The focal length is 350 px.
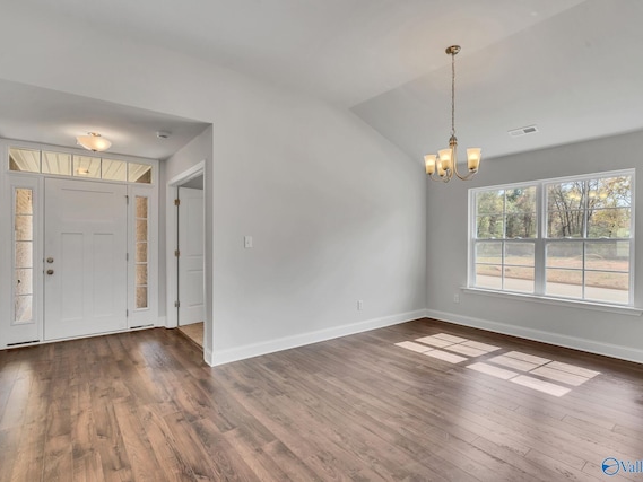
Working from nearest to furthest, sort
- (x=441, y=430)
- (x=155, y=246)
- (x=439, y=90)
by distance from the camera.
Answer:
1. (x=441, y=430)
2. (x=439, y=90)
3. (x=155, y=246)

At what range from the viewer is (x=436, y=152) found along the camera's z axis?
5048 millimetres

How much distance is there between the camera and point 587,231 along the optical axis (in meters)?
4.16

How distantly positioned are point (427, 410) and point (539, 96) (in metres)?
3.17

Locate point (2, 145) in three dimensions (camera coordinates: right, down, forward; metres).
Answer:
(-3.61, -1.09, 3.83)

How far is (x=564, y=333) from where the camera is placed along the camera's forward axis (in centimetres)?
425

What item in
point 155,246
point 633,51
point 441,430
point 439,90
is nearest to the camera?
point 441,430

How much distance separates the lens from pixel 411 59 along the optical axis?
337 cm

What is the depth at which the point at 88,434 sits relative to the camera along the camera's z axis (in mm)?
2247

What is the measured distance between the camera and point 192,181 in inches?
189

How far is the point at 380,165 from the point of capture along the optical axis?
5048mm

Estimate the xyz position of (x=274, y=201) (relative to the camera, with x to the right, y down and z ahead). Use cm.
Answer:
(-54, -45, 395)

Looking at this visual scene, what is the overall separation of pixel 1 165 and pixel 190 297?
2683mm

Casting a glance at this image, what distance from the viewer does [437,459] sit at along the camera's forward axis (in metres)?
2.07

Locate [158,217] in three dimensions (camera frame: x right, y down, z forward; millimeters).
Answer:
(-2326, -338, 4910)

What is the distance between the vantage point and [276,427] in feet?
7.87

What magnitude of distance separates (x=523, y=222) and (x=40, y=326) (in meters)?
6.18

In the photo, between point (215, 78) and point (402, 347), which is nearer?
point (215, 78)

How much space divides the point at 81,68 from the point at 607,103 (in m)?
4.68

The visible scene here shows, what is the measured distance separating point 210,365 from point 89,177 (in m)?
2.92

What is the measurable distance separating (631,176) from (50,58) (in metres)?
5.54

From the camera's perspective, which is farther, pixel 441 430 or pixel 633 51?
pixel 633 51
